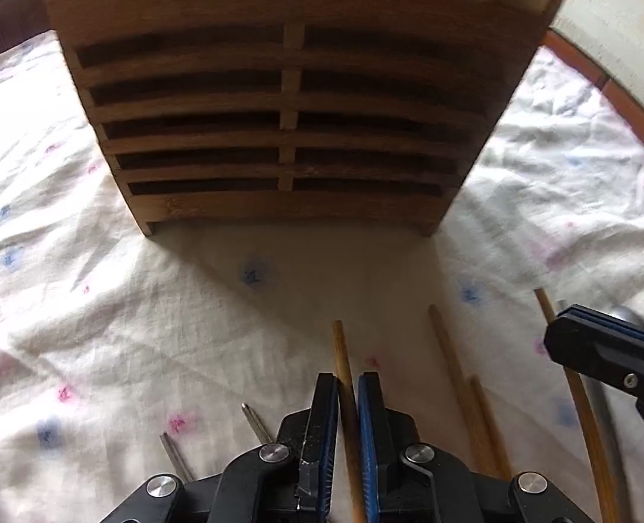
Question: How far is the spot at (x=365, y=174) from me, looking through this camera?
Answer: 13.6 cm

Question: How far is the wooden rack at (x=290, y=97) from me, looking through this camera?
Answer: 10.6 cm

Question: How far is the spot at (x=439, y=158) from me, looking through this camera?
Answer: 13.4 cm

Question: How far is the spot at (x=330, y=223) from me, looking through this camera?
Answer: 16.8 cm

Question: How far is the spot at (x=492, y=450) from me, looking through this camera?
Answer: 11.9 cm

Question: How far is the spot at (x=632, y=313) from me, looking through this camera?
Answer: 15.9 cm

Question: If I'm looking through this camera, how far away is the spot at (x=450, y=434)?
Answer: 12.3 cm

